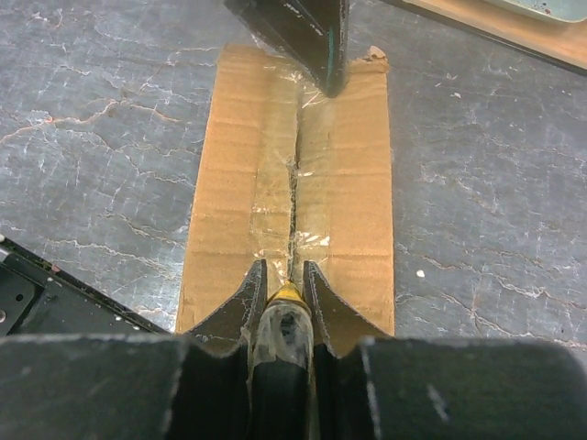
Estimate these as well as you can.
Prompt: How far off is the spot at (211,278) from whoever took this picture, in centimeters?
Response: 18.9

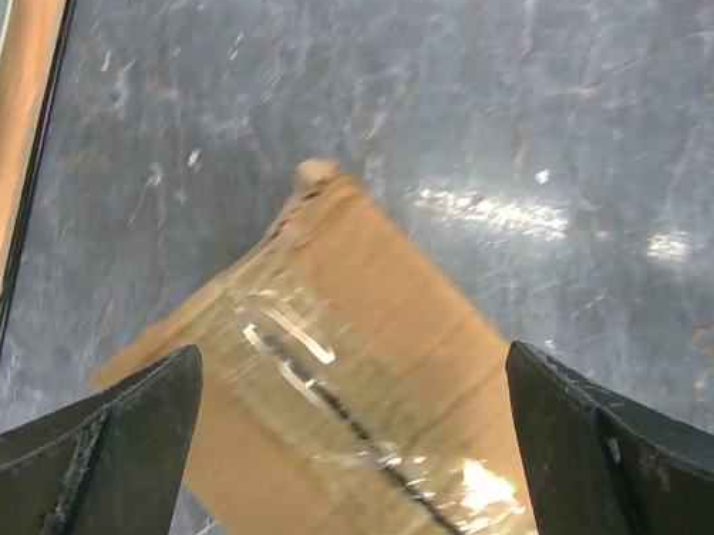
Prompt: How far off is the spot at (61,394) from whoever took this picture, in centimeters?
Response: 32.0

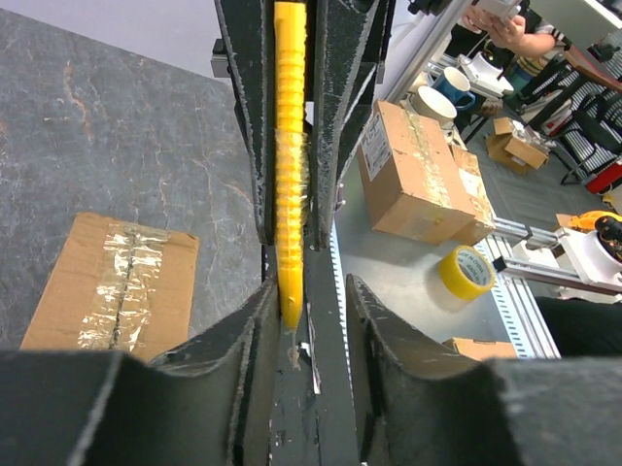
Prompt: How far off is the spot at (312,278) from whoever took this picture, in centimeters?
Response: 58.2

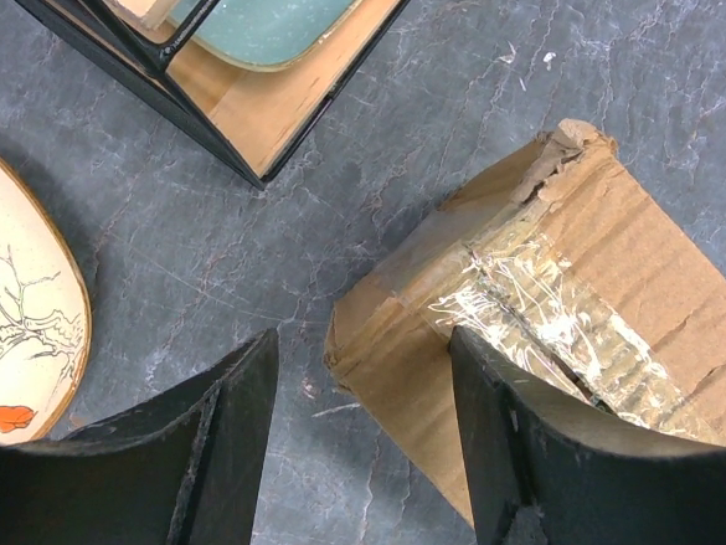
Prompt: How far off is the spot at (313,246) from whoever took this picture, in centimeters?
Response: 28.4

